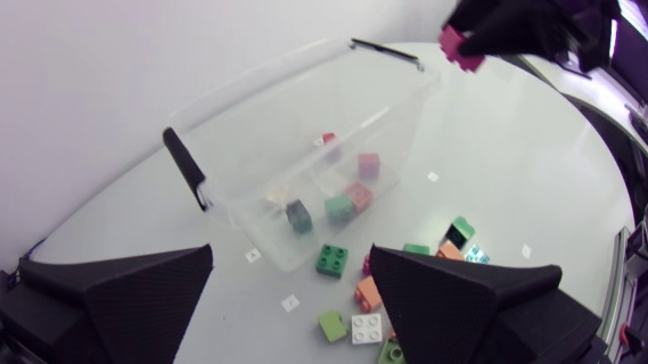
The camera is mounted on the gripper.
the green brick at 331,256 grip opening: 3 centimeters.
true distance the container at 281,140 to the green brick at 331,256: 18 centimeters.
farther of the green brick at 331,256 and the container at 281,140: The container.
